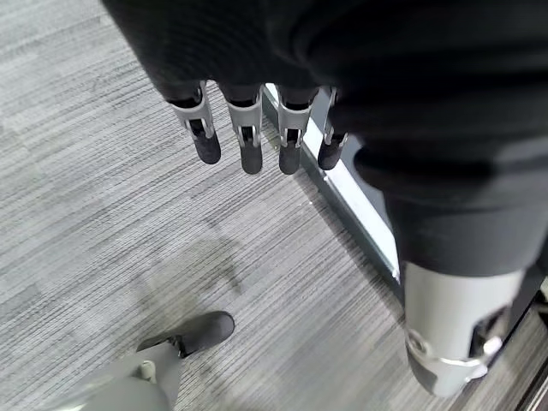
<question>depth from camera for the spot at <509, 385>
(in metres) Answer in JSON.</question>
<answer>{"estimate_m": 0.648}</answer>
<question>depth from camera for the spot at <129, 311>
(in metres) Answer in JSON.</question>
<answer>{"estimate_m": 0.496}</answer>
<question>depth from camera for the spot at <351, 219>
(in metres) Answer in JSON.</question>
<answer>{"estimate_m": 0.569}</answer>
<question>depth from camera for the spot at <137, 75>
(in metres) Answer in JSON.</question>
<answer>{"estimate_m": 0.551}</answer>
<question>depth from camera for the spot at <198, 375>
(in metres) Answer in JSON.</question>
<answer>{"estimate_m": 0.510}</answer>
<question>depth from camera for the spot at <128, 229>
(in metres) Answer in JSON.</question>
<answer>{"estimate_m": 0.511}</answer>
